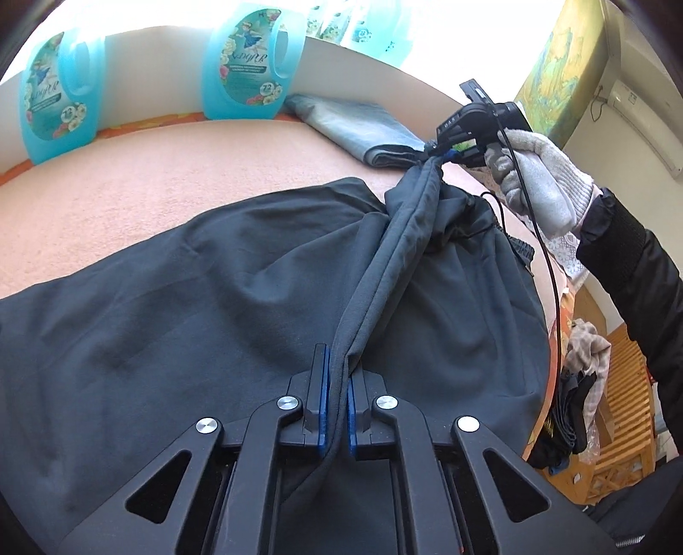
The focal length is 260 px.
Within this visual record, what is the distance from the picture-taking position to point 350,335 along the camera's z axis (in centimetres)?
11.9

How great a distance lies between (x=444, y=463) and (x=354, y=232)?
172 mm

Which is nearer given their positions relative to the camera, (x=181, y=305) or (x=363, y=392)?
(x=363, y=392)

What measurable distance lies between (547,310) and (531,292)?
9.2 cm

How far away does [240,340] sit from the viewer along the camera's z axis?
0.131m

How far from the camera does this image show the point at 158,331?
117 mm

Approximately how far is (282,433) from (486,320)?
203 millimetres

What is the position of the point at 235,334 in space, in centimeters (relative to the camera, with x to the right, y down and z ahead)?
(-5.5, 2.8, 13.2)

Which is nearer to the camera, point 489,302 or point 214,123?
point 489,302

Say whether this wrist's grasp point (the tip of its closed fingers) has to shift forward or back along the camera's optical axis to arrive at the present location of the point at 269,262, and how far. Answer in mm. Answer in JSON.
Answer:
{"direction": "forward", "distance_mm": 37}

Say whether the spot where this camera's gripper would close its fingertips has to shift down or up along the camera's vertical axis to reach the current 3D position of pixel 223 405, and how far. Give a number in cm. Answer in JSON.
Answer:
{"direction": "down", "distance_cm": 2.4}

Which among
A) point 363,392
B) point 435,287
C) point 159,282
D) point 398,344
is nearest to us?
point 363,392

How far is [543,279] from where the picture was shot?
0.378 m

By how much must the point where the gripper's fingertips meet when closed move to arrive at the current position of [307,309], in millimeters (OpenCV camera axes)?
(-17, -20, 21)

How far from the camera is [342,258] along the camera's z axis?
185 millimetres

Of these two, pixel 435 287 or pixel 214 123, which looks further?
pixel 214 123

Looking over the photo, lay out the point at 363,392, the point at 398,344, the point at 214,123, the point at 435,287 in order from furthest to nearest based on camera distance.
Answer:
the point at 214,123, the point at 435,287, the point at 398,344, the point at 363,392

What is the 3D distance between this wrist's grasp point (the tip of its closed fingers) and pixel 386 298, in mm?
39

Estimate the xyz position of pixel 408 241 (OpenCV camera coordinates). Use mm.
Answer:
(48, -28, 171)

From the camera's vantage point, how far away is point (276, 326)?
0.136 metres

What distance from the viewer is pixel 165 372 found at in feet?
0.348

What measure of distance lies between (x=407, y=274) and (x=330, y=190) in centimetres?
11.5

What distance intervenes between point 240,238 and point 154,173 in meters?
0.161

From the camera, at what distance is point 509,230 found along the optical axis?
1.534ft

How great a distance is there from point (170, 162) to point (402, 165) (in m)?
0.358

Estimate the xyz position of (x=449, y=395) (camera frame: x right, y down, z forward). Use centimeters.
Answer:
(7.3, 7.3, 14.8)

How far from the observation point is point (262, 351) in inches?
5.15
